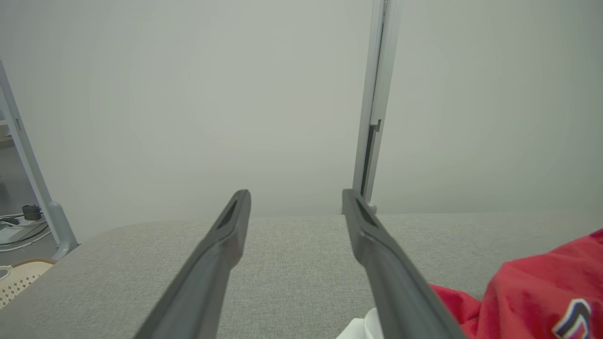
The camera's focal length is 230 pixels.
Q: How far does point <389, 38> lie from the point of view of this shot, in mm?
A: 575
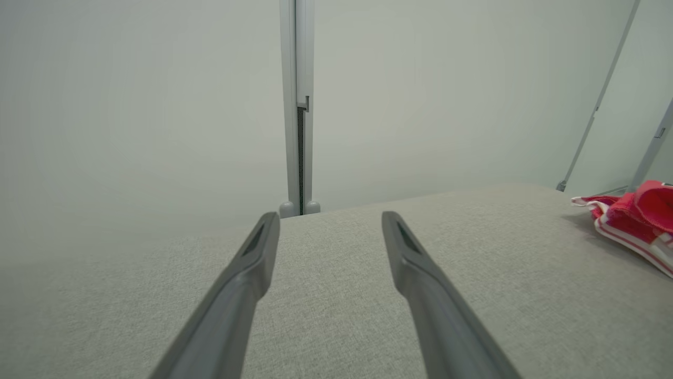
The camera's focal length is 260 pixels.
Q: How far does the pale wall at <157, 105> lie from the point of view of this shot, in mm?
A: 499
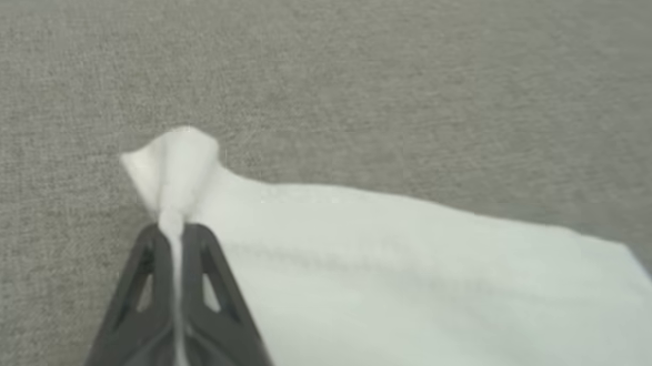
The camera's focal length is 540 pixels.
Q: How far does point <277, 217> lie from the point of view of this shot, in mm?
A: 132
